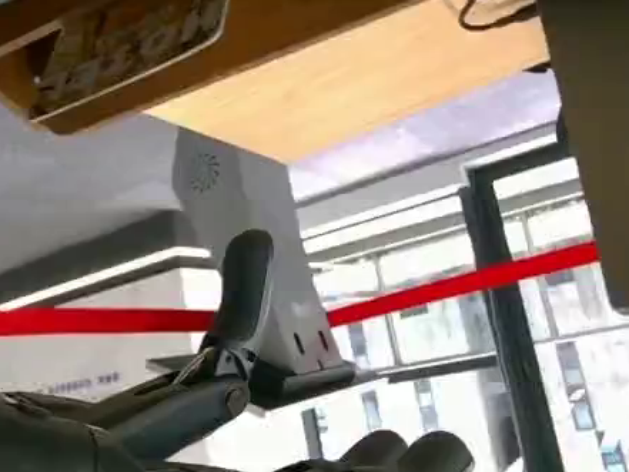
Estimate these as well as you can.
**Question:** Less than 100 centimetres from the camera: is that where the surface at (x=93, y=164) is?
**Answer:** Nope

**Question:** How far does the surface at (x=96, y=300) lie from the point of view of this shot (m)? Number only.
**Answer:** 3.225

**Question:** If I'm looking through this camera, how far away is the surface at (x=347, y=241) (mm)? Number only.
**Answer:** 4407

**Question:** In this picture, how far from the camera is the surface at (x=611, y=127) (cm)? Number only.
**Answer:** 30.3

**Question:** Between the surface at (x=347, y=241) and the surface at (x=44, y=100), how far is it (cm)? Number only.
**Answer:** 426.7

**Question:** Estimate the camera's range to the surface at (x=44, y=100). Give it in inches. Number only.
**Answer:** 5.9

